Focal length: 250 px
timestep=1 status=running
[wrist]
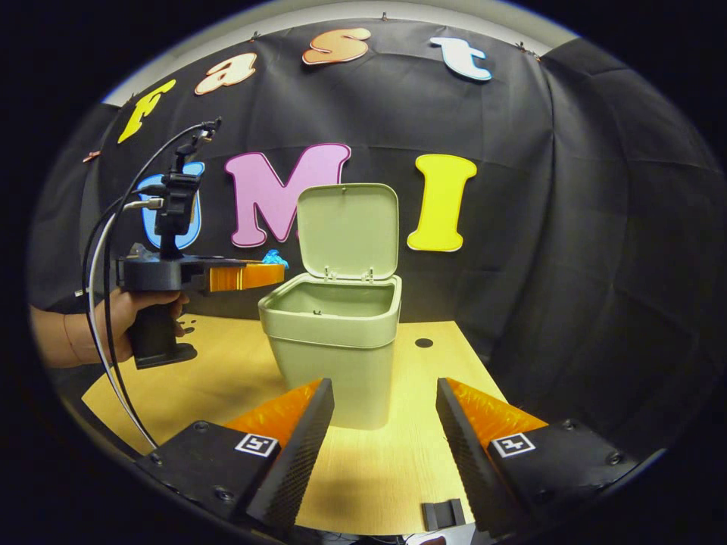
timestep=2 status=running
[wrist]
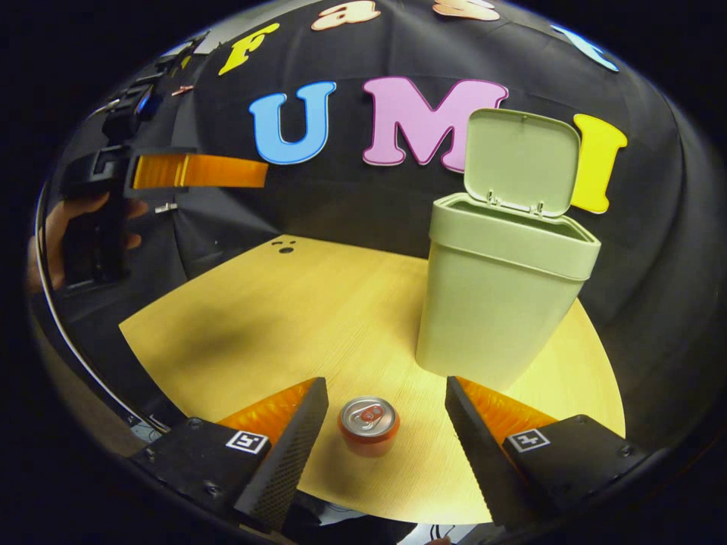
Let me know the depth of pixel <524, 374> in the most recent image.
Estimated at 12.7in.
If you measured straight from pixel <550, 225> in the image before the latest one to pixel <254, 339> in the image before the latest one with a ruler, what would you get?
The distance is about 38.9in.
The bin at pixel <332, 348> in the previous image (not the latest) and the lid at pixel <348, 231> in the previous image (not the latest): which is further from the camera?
Looks like the lid.
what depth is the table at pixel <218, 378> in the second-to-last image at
19.2in.
